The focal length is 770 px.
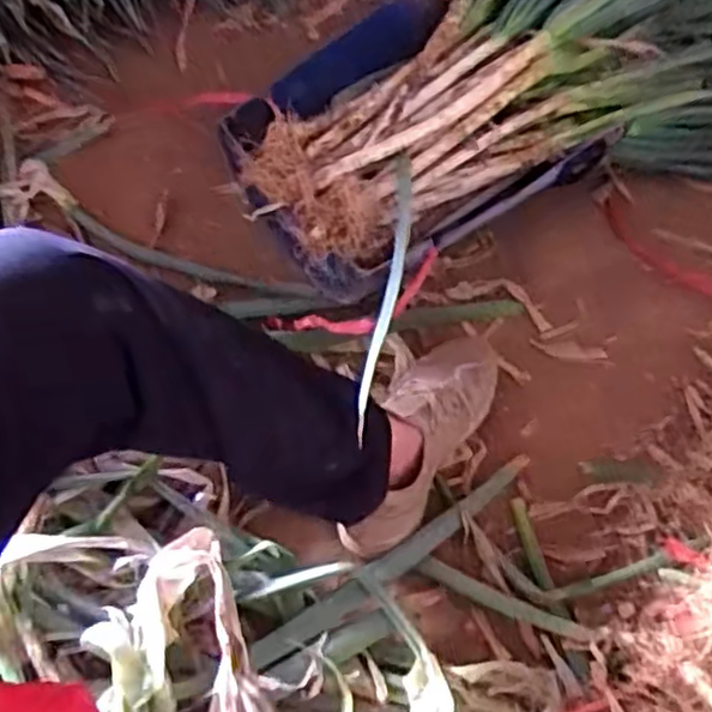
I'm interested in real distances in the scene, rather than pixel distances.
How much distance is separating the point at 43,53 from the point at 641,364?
0.917 meters

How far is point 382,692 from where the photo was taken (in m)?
0.691

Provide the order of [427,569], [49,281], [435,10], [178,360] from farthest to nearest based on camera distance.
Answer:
[435,10] → [427,569] → [178,360] → [49,281]

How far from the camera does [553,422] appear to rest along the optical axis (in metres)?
0.844

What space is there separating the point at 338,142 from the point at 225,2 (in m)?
0.529

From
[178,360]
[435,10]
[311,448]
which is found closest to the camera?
[178,360]

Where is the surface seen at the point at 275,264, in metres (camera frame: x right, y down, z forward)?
(-0.096, -0.110, 0.937)

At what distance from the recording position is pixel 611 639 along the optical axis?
68.7cm

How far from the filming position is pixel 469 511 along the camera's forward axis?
0.759m

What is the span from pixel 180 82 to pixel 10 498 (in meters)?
0.796

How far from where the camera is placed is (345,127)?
854 mm

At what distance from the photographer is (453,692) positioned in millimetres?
696

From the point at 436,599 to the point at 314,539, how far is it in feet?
0.459

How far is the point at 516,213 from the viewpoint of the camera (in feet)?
3.137

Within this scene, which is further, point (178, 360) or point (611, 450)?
point (611, 450)

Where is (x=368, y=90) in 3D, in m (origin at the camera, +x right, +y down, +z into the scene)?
(0.016, -0.314, 0.911)

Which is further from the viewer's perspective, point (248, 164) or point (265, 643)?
point (248, 164)

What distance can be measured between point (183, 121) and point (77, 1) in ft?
0.897

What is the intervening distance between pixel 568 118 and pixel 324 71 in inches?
11.88

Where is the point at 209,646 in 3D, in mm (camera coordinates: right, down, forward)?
(-131, 261, 703)

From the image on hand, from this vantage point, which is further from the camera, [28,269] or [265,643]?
[265,643]

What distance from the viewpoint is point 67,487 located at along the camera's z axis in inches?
29.23

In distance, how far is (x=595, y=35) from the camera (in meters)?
0.958
